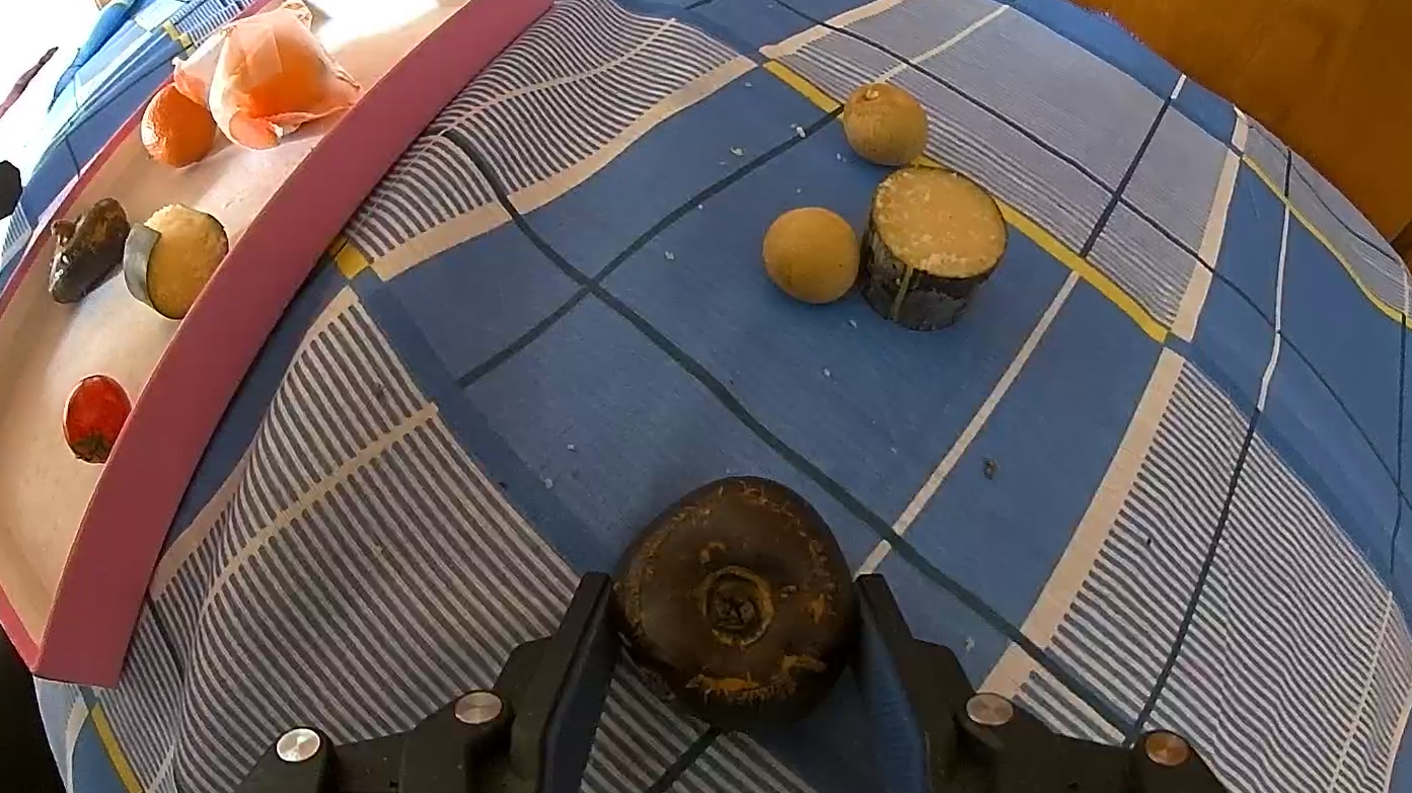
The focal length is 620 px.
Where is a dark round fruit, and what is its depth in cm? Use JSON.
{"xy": [736, 605], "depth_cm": 10.2}
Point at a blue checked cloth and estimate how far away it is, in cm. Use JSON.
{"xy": [1203, 482], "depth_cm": 13.5}
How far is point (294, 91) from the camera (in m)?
0.157
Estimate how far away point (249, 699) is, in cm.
9.4
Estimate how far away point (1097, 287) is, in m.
0.162
